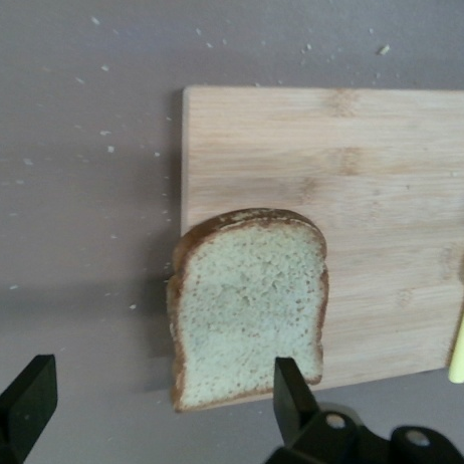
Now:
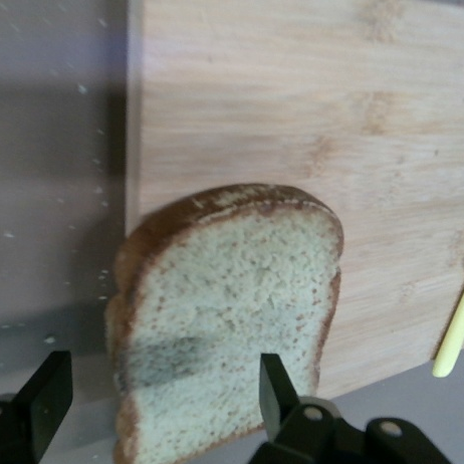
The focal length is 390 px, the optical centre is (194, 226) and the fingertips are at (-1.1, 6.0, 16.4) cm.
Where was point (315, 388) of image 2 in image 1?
[321, 363]
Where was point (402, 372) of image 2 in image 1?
[416, 372]
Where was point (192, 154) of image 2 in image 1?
[219, 189]
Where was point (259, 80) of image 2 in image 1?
[260, 145]
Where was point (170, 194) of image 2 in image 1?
[206, 214]
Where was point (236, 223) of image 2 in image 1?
[244, 231]
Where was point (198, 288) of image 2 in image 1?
[222, 272]
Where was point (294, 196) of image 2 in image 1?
[285, 215]
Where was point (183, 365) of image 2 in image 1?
[214, 324]
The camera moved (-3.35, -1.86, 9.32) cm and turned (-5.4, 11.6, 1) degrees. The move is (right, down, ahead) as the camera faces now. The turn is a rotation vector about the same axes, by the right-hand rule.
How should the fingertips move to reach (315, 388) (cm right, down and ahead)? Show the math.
In image 1: (321, 363)
Lens distortion: small
With the camera's turn undone = (321, 363) rotated by (5.4, -11.6, -1) degrees = (238, 317)
Parallax in x = 238 - 315 = -77 px
Pixels from centre = 238 - 194 = 44 px
Depth = (focal length * move right - pixels from centre * move ahead) / parallax = (390 * (-3.35) - 44 * 9.32) / (-77) = (-1306.5 - 410.08) / (-77) = -1716.58 / (-77) = 22.3 cm
Right of the camera = (x - centre x) * depth / focal length = (315 - 194) * 22.3 / 390 = 6.9 cm
Down from the camera = (y - centre y) * depth / focal length = (388 - 226) * 22.3 / 390 = 9.3 cm
From the fingertips = (right, down, depth) - fingertips = (6.9, 9.3, 22.3) - (-1.1, 6.0, 16.4) = (8.0, 3.3, 5.9) cm
Would closing now pinch that exact spot? no
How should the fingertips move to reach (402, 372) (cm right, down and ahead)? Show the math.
In image 1: (416, 372)
Lens distortion: small
With the camera's turn undone = (416, 372) rotated by (5.4, -11.6, -1) degrees = (318, 318)
Parallax in x = 318 - 402 = -84 px
Pixels from centre = 318 - 194 = 124 px
Depth = (focal length * move right - pixels from centre * move ahead) / parallax = (390 * (-3.35) - 124 * 9.32) / (-84) = (-1306.5 - 1155.68) / (-84) = -2462.18 / (-84) = 29.3 cm
Right of the camera ≈ 15.8 cm
Down from the camera ≈ 11.1 cm
From the fingertips = (right, down, depth) - fingertips = (15.8, 11.1, 29.3) - (-1.1, 6.0, 16.4) = (16.9, 5.1, 12.9) cm
Would closing now pinch that exact spot? no
